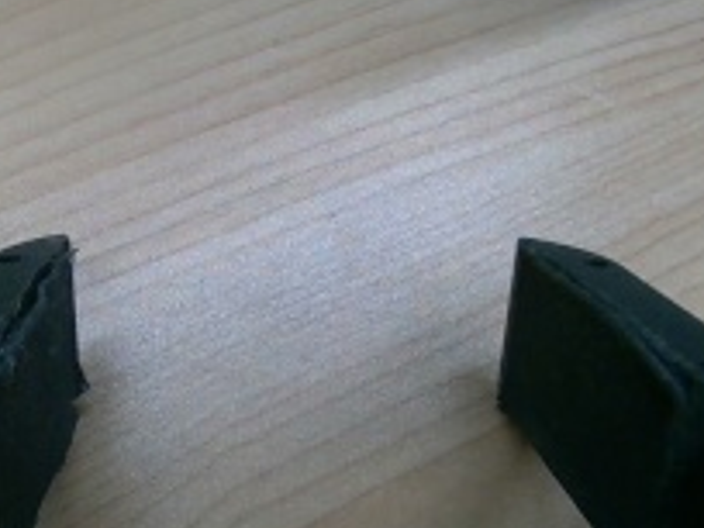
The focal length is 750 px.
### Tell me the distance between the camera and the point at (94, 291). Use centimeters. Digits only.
11.0

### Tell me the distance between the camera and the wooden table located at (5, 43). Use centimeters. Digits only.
13.1

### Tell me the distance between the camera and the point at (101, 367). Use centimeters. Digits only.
10.4

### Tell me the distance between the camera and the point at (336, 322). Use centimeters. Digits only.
11.4

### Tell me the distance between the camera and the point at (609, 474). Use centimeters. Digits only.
8.1

